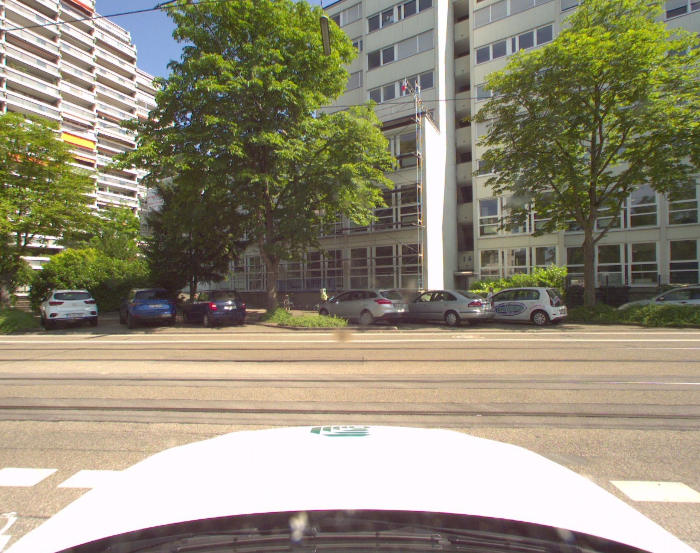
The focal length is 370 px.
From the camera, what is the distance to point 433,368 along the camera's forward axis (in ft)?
21.2

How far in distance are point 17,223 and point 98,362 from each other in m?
13.9

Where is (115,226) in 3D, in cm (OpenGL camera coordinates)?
(-3163, 655, -4789)

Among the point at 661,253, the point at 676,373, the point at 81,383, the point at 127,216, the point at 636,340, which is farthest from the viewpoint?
the point at 127,216

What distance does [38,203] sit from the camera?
598 inches

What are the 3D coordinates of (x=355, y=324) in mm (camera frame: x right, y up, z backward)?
(185, -1839, -14142)

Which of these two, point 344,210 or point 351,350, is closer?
point 351,350

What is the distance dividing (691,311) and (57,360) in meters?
18.9

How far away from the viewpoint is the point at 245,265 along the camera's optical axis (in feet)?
97.0

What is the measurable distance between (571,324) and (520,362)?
30.4ft

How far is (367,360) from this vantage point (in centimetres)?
716

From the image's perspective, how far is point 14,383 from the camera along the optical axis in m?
5.63

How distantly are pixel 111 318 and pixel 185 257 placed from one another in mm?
5373

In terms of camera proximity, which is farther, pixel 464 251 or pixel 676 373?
pixel 464 251

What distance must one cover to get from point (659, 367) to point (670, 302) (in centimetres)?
1134

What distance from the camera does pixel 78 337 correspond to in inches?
482

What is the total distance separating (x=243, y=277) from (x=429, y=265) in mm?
15544

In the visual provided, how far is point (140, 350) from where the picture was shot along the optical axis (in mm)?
8870

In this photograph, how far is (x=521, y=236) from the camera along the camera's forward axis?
86.1 ft

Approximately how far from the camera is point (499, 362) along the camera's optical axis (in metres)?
6.91

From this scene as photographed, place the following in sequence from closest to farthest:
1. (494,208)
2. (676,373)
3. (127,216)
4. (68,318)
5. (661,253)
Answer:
(676,373), (68,318), (661,253), (494,208), (127,216)

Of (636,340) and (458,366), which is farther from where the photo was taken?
(636,340)

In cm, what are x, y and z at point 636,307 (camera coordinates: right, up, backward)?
(1072, -118, -1417)
